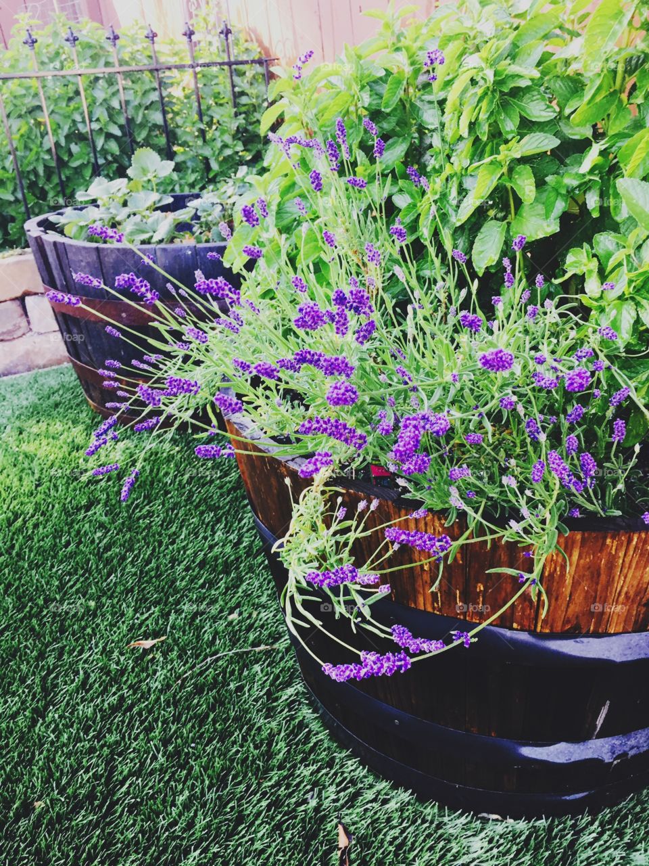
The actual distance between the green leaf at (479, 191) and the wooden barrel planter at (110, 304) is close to 104.8 cm.
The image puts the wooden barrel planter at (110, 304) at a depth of 192.6 cm.
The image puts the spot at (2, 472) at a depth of 201.0 cm.
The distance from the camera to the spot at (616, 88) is 113.0 cm.
